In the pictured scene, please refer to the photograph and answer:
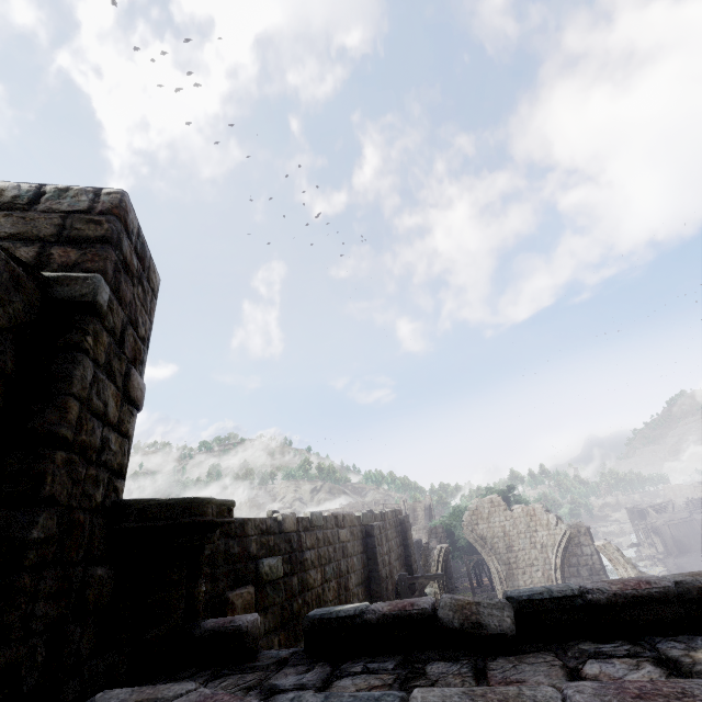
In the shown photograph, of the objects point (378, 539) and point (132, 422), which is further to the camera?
point (378, 539)

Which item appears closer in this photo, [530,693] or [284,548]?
[530,693]

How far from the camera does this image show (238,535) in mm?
6539

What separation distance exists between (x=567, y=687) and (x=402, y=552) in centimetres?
1740

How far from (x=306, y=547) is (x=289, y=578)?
1.04 m

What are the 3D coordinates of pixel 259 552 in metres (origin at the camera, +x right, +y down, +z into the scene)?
(-1.81, 3.98, 6.94)

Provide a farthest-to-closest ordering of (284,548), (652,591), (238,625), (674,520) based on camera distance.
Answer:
(674,520), (284,548), (238,625), (652,591)

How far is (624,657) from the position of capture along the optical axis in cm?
206

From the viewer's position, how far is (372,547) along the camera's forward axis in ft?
40.5

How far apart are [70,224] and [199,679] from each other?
3.78 meters

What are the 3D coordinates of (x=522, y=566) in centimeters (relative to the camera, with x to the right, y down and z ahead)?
(914, 1148, 1869)

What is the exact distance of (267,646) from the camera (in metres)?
6.44

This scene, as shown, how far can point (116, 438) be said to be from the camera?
3070mm

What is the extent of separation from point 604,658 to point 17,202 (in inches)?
210

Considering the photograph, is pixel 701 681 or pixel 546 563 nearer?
pixel 701 681

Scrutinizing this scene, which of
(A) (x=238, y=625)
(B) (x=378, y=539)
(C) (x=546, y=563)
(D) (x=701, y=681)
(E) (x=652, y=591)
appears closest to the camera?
(D) (x=701, y=681)

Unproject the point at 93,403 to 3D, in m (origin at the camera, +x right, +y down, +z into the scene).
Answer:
(-1.94, 0.39, 2.65)

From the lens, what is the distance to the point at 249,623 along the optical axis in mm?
3180

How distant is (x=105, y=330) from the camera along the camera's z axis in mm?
2838

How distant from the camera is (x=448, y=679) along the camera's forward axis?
2.11 metres

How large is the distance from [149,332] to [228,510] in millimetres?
2198

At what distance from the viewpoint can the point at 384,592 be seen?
11938mm

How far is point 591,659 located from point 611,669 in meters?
0.17
